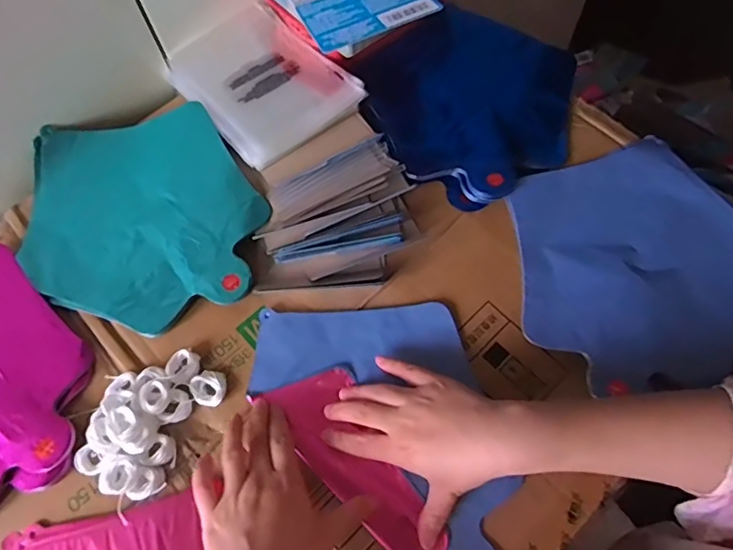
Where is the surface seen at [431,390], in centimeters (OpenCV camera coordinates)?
(5.0, 8.9, 42.4)

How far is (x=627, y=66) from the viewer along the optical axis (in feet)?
5.326

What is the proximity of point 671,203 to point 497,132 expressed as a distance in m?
0.182

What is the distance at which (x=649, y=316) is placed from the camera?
1.566ft

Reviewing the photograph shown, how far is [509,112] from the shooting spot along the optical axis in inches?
22.58

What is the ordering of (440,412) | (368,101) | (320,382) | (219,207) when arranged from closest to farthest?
(440,412), (320,382), (219,207), (368,101)

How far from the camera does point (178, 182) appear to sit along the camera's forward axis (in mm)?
542

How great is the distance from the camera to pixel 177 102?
0.615m

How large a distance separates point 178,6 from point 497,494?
0.601 metres

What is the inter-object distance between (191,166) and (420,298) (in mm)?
263

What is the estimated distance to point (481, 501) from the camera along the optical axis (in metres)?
0.431

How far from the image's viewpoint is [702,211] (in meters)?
0.531

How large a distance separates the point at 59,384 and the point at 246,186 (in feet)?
0.793

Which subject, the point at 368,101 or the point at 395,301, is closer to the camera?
the point at 395,301

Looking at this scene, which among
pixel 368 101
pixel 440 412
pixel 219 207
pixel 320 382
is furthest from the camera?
pixel 368 101

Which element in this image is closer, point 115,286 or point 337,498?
point 337,498

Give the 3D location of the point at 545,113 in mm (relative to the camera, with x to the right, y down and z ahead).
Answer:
(187, -168, 572)

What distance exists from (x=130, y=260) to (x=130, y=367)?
0.331 ft

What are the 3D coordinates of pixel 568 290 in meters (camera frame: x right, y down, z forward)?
(0.181, 0.014, 0.492)

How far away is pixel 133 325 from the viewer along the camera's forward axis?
0.489m

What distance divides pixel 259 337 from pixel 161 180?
19.4 cm

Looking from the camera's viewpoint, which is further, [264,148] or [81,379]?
[264,148]

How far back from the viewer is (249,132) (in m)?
0.543
